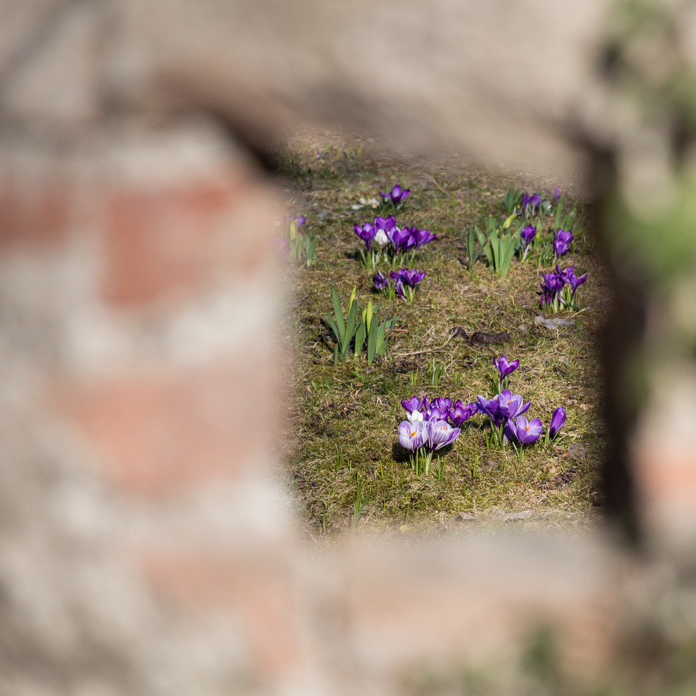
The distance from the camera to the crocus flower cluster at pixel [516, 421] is 1.62 m.
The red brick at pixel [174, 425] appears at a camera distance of 0.82 m.
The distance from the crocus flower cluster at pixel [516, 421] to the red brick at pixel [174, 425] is 0.84 m.
